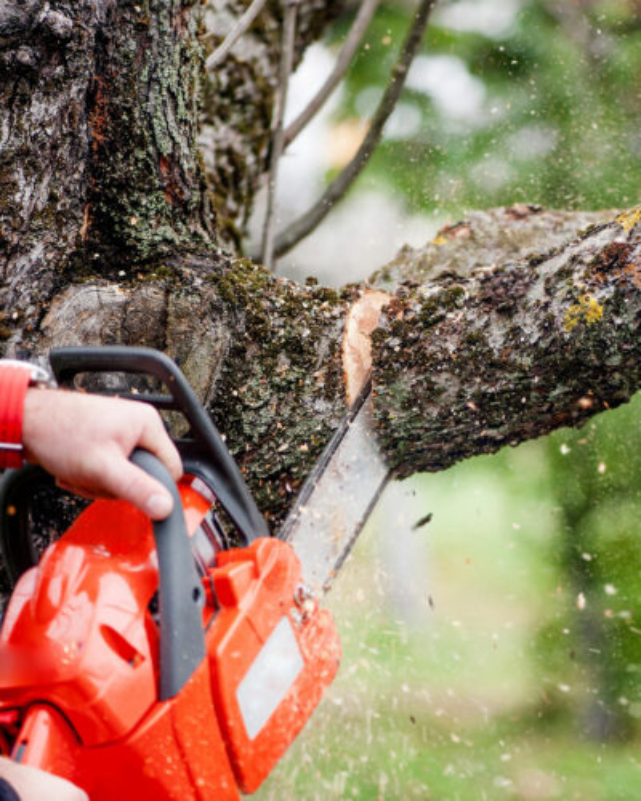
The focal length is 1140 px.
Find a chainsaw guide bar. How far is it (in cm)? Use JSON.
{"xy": [337, 497], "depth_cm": 78.5}
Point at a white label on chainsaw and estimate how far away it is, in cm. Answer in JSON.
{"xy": [270, 678], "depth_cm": 63.4}
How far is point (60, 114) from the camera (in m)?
0.762
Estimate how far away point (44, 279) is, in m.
0.781
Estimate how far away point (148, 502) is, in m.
0.581
